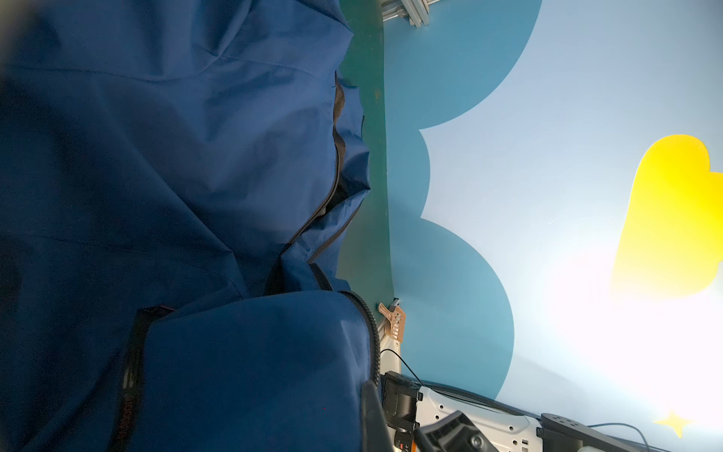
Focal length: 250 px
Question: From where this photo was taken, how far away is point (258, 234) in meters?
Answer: ~0.258 meters

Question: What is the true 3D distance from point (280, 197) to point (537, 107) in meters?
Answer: ~0.530 meters

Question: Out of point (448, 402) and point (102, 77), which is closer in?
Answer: point (102, 77)

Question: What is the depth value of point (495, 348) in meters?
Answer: ~0.673 meters

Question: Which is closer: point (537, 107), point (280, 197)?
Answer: point (280, 197)

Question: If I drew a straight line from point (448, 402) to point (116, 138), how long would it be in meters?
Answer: ~0.557 meters

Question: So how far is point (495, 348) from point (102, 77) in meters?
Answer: ~0.813 meters

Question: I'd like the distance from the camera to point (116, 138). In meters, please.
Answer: ~0.138 meters

